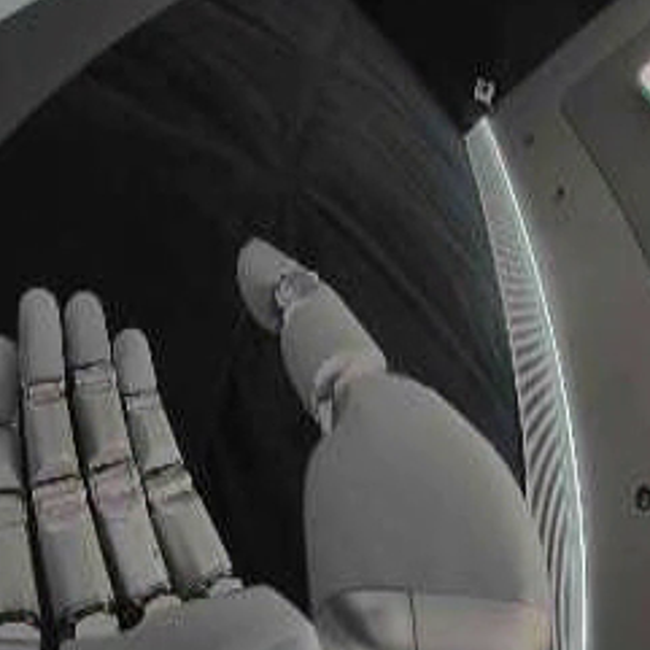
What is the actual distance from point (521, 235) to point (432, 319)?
1.418 metres

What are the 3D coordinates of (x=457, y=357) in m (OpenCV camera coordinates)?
(0.566, 0.099, 1.530)

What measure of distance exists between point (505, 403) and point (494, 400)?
0.146 metres

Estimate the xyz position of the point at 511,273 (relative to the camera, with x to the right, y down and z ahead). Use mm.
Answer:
(1254, -294, 2340)

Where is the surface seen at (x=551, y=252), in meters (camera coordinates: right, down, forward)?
(1.460, -0.397, 2.152)

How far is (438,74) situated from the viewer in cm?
321.8

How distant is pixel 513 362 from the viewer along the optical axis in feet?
6.731

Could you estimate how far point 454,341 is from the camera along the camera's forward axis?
1.564 m

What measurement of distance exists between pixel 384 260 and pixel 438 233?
659mm

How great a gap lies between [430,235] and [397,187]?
0.245 meters

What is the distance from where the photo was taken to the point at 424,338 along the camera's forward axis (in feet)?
4.533

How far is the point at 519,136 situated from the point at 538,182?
573 mm

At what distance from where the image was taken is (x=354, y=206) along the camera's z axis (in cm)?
137.8

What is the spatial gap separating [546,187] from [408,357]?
1953 mm

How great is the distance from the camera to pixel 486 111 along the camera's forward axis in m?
3.369

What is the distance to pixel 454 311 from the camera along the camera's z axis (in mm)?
1674

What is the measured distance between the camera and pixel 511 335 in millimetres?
2152

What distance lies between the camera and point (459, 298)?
177.7 cm
